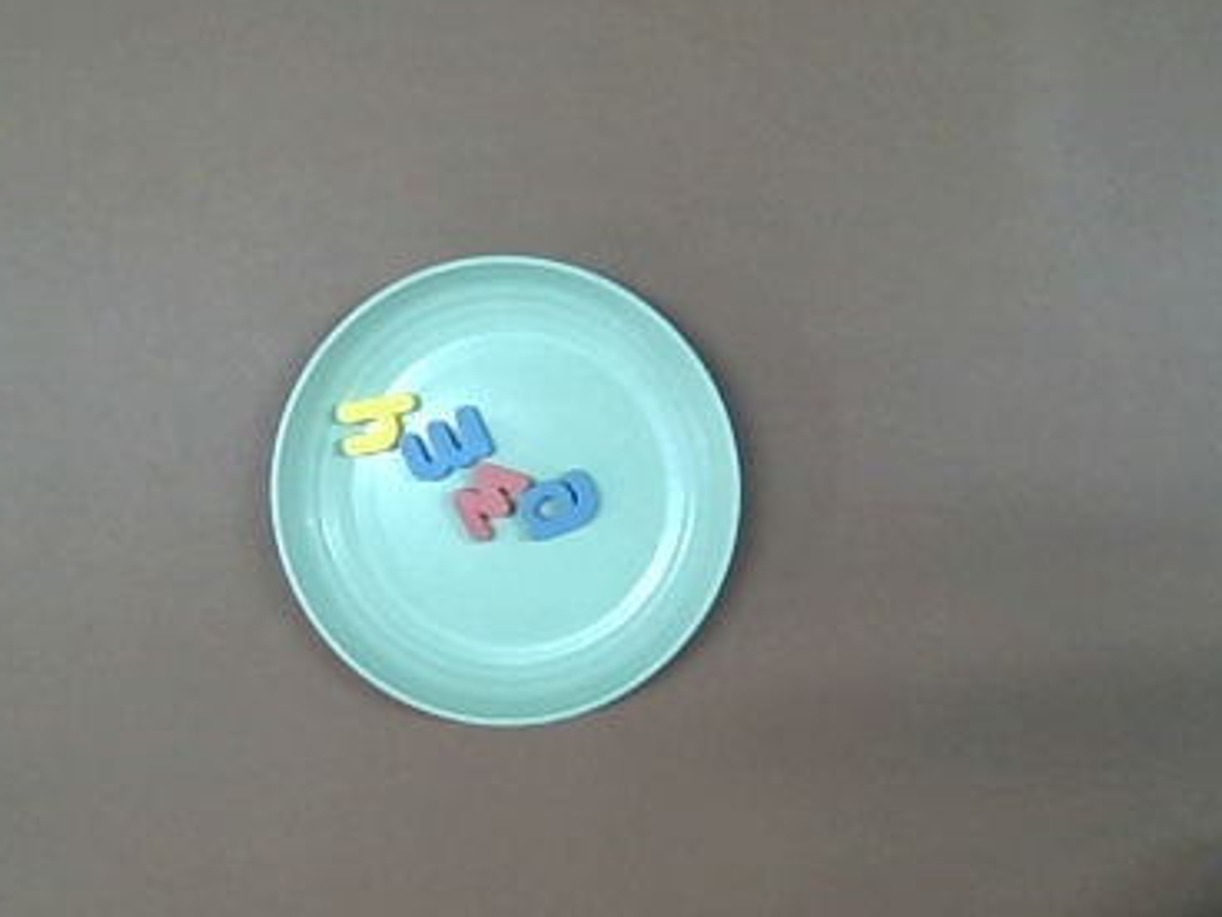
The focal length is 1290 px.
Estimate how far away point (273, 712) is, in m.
0.585
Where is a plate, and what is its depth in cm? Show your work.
Pixel: (532, 619)
Opposite edges: (273, 490), (738, 490)
Size in the image = 738 - 273 = 465 px
Actual size ~ 19.8 cm
Depth = focal length * actual size / size in the image = 1290 * 19.8 / 465 = 54.9 cm
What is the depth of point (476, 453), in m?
0.562
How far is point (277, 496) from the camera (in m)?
0.549
